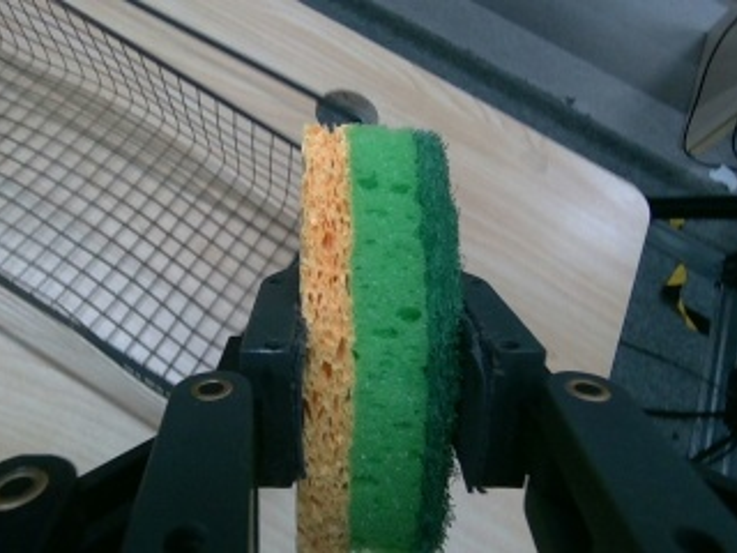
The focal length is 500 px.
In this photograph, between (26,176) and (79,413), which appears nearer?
(79,413)

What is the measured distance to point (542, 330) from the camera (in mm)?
346

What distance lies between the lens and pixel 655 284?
3.649 feet

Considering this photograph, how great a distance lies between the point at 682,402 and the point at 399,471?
1.125m

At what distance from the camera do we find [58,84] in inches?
13.03

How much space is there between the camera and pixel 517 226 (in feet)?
1.237

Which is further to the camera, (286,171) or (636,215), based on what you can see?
(636,215)

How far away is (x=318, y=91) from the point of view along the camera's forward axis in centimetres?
38.4

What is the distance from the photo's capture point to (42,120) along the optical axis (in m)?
0.317

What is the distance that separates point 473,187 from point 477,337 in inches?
12.38

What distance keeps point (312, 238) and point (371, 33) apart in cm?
127.2

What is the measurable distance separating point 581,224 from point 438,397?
35.1 cm

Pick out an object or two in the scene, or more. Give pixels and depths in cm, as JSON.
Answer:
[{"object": "sponge", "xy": [376, 335], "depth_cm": 8.1}]

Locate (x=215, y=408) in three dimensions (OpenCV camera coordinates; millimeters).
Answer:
(-21, 18, 66)

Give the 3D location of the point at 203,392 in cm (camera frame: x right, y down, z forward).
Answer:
(-2.4, 1.7, 7.1)

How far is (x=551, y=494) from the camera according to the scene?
0.072 metres

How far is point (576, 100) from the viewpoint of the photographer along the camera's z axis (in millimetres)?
1286

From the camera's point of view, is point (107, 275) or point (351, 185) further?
point (107, 275)
